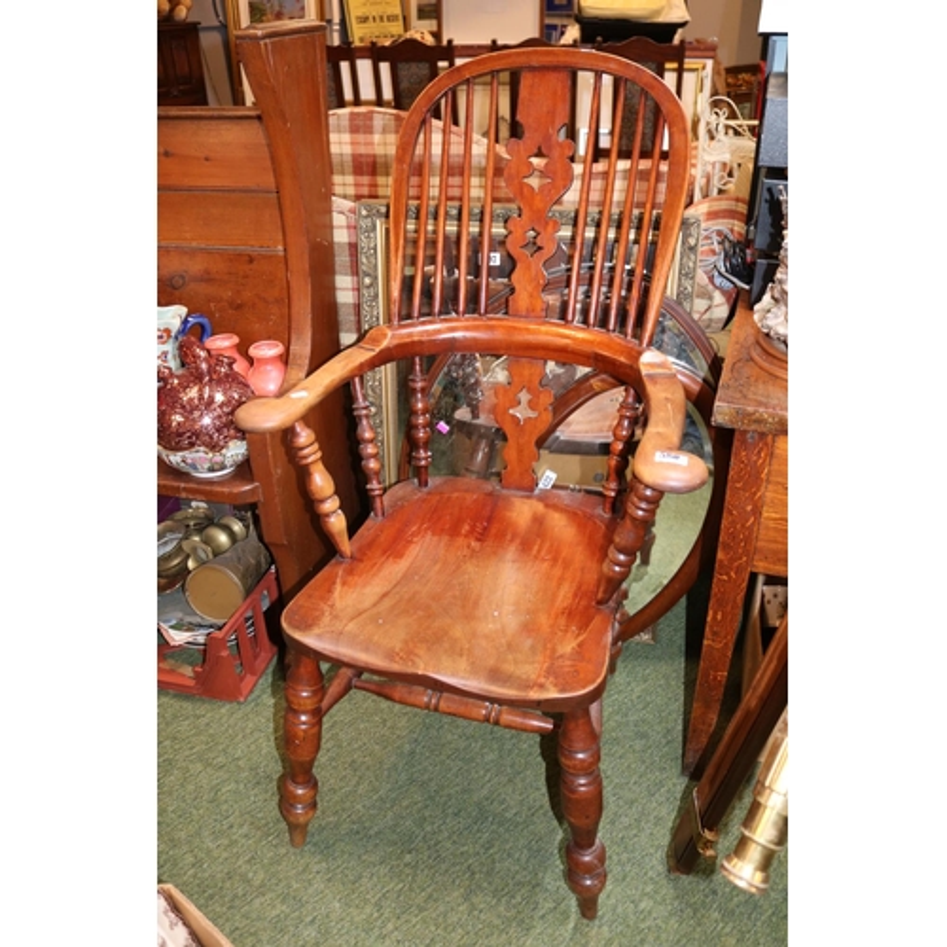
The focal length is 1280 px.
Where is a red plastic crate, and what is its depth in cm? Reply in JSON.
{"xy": [220, 654], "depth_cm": 240.4}
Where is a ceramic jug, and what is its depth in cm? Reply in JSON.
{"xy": [175, 332], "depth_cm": 235.3}
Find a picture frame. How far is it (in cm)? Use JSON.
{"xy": [500, 269], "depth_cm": 261.6}
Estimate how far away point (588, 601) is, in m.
1.968
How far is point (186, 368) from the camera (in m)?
2.295
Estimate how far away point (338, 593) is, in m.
1.992
